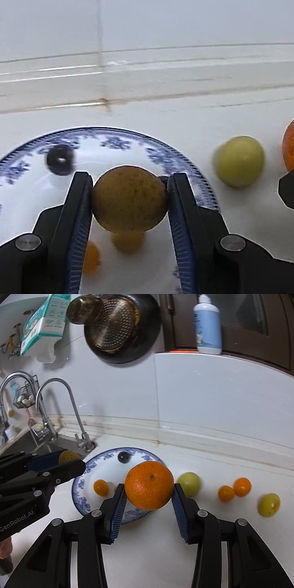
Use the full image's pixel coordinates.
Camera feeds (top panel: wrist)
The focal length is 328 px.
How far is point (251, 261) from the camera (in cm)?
6.9
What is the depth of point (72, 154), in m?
0.31
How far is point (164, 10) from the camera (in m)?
0.36
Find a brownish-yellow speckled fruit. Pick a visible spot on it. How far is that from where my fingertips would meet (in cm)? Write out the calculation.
Where the fingertips would meet: pixel (128, 184), depth ≈ 13.1 cm
Brownish-yellow speckled fruit: pixel (130, 198), depth ≈ 10.6 cm
Ahead = object depth - fingertip depth = 10.6 - 13.1 = -2.5 cm
Right of the fingertips ≈ 0.0 cm
Down from the fingertips ≈ -0.1 cm
Distance = √(ahead² + right² + down²) = √((-2.5)² + 0.0² + (-0.1)²) = 2.5 cm
